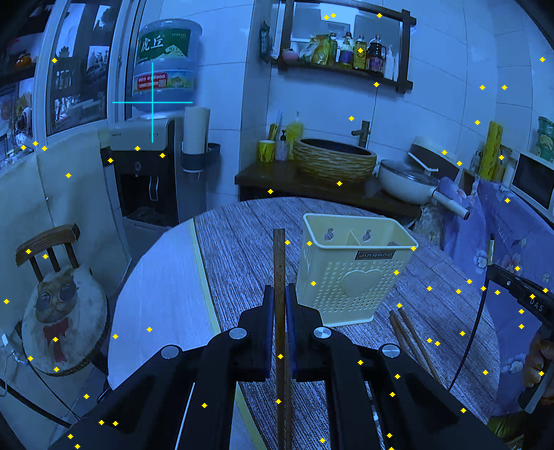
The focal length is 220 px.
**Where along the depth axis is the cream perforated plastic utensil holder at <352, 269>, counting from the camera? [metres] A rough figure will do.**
Around 0.24 metres.

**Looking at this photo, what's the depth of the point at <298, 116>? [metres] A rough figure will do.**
Around 1.09 metres.

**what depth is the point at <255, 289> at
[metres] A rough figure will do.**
Around 0.35 metres.

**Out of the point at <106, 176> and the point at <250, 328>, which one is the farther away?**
The point at <106, 176>.

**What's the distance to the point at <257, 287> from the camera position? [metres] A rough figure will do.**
Around 0.36 metres.

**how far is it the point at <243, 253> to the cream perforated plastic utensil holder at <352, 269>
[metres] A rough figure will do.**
Around 0.25 metres.

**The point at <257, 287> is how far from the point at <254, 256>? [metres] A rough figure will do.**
Around 0.08 metres.

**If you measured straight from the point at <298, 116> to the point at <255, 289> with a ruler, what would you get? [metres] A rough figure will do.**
Around 1.02 metres.

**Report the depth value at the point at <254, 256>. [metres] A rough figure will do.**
Around 0.43 metres.

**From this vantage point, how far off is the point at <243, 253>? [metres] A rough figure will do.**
Around 0.43 metres.

